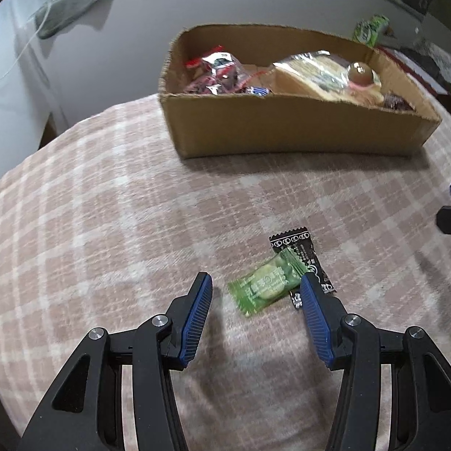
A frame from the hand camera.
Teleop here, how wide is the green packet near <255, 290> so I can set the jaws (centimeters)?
Maybe 2.3 centimeters.

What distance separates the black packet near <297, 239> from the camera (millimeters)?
148 millimeters from the camera.

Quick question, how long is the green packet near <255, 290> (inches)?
Around 1.8 inches, longest side.

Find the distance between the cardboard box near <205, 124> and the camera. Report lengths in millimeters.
Depth: 137 millimeters.

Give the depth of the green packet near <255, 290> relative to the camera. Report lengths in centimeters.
Roughly 13.0 centimeters.

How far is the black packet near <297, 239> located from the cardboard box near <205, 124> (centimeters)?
9.9 centimeters or so.

